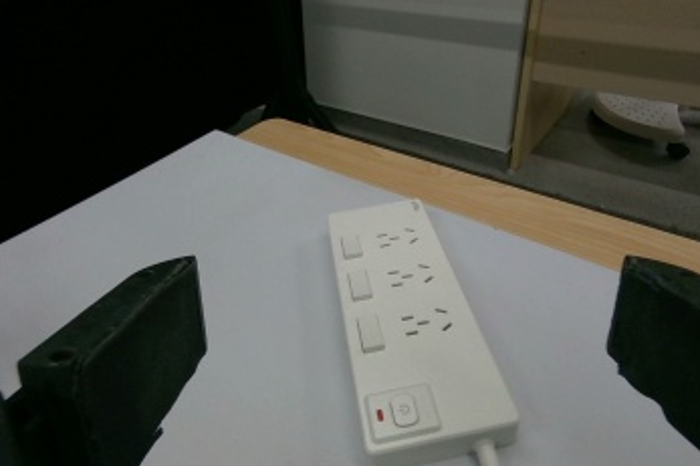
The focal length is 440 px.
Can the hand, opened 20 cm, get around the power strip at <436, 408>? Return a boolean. true
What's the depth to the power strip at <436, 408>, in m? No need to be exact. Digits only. 0.24
